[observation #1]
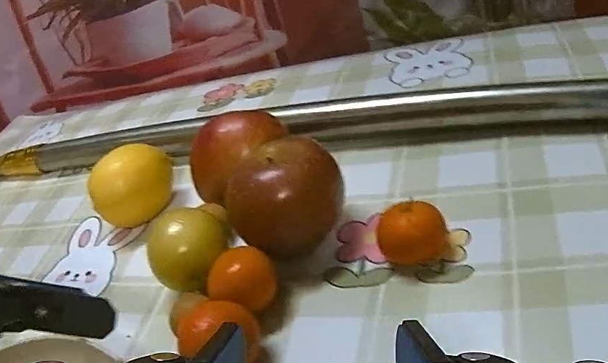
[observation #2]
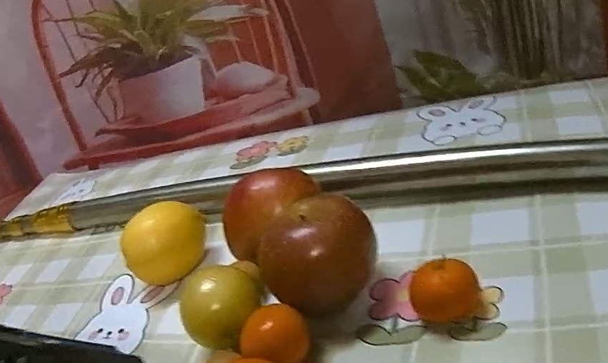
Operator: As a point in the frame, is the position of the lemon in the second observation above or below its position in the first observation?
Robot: below
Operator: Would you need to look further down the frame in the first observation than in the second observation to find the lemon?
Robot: no
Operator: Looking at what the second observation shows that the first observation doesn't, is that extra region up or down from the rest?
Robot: up
